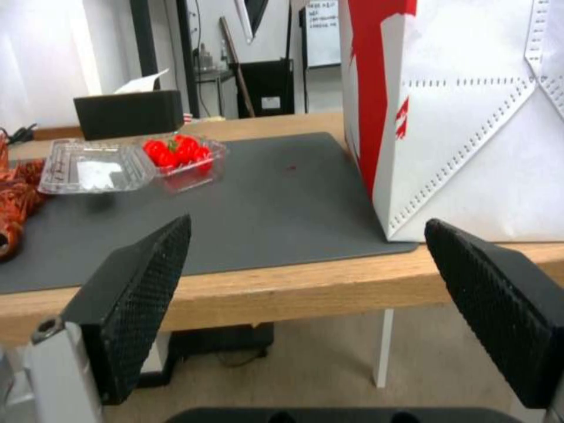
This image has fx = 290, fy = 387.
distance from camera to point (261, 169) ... 43 centimeters
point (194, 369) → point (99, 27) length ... 98 centimeters
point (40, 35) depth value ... 69 centimeters
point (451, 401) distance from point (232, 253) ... 115 centimeters
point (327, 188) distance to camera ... 35 centimeters
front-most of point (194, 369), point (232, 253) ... point (232, 253)
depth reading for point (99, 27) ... 75 centimeters
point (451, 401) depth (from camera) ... 105 centimeters
